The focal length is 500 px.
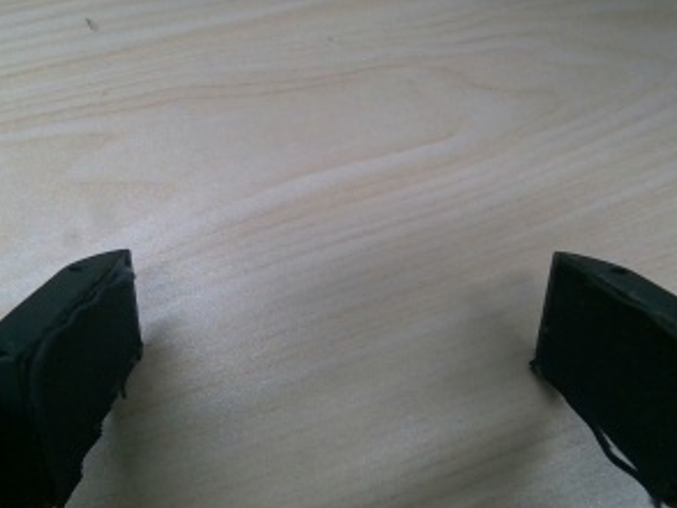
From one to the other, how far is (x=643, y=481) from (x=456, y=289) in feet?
0.18

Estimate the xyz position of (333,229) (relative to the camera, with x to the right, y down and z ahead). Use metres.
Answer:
(-0.001, -0.006, 0.124)

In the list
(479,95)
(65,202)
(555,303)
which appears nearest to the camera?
(555,303)

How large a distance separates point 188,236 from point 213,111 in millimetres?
40

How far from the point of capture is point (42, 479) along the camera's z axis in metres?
0.06

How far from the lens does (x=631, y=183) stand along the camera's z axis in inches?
5.49

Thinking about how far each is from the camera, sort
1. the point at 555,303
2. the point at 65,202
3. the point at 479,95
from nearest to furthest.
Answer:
the point at 555,303 → the point at 65,202 → the point at 479,95

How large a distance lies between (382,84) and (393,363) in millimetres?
83

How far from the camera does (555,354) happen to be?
94 millimetres

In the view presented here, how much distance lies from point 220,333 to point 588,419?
7.2 centimetres

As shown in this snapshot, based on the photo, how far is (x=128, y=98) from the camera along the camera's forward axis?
13.8 cm

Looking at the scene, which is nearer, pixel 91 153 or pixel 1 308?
pixel 1 308

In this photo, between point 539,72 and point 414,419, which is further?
point 539,72

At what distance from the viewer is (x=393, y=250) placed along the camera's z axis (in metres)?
0.12

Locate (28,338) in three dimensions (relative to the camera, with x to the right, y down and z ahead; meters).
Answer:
(-0.040, 0.011, 0.061)

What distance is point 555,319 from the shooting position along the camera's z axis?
9.3 centimetres

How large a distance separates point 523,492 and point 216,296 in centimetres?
7.5

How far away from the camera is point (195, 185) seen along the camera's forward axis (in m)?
0.13

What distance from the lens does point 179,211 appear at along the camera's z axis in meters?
0.12

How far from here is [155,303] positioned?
0.11m

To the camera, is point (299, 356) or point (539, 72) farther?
point (539, 72)

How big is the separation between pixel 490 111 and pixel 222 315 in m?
0.10

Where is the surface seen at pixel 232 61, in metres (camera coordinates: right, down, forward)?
(-0.032, -0.058, 0.148)
